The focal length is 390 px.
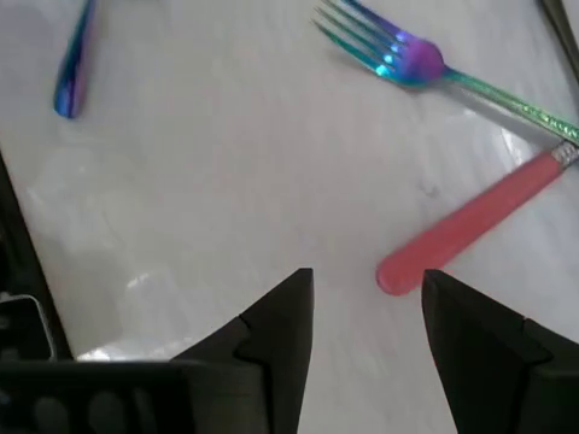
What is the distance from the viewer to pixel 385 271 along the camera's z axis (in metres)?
0.19

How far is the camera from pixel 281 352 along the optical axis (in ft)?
0.22

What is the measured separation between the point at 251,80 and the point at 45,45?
0.465 ft

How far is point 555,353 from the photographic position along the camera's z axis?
0.06 meters

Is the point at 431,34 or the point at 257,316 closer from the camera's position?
the point at 257,316

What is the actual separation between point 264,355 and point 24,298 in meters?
0.23

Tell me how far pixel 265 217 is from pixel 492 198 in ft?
0.38

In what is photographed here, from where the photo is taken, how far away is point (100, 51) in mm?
247

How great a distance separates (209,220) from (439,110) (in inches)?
5.34

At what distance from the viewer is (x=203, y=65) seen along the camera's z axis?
22.5 centimetres

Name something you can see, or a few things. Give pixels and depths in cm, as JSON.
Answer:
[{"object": "pink-handled metal-tined fork", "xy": [509, 211], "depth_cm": 16.9}]

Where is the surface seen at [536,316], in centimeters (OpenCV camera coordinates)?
(11.7, 4.7, 17.2)

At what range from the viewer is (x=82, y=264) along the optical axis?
0.826 ft

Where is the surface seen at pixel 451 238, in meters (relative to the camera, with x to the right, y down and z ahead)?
(0.076, 0.010, 0.176)

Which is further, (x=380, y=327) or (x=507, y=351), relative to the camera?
(x=380, y=327)

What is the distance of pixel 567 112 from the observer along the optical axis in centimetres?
16.7

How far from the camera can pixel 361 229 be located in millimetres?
198
